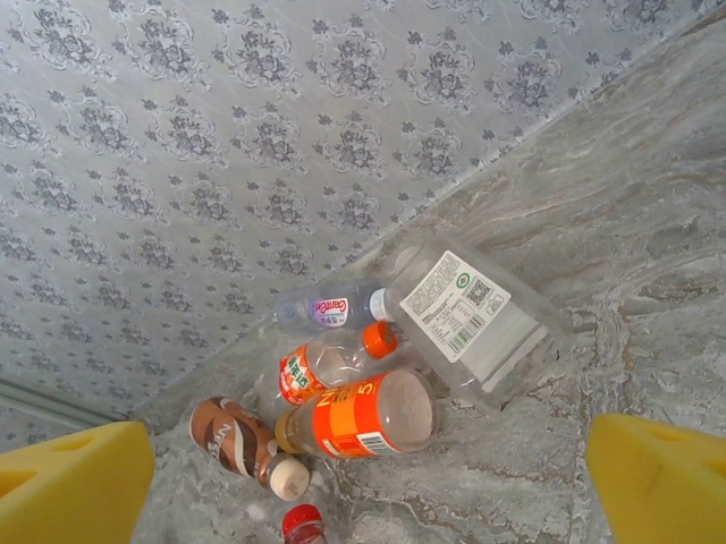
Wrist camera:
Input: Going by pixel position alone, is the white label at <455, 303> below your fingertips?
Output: No.
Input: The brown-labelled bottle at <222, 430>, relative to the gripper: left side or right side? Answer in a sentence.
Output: To center on the brown-labelled bottle at <222, 430>, the arm must translate left.
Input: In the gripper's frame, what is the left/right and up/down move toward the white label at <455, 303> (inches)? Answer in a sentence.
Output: The alignment correction needed for the white label at <455, 303> in the gripper's frame is 2.6 in right and 3.4 in down.
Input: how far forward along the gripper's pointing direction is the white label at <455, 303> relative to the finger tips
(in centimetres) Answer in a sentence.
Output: Moving straight along its axis, the tool tip reaches the level of the white label at <455, 303> after 21.4 cm.
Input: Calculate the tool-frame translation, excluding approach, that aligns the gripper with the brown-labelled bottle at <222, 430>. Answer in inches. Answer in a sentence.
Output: The alignment correction needed for the brown-labelled bottle at <222, 430> in the tool frame is 5.6 in left and 10.1 in down.
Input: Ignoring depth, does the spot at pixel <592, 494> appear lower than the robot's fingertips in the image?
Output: Yes.
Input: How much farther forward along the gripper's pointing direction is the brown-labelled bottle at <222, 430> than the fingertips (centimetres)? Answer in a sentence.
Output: To be level with the brown-labelled bottle at <222, 430>, the gripper must still advance 26.1 cm.
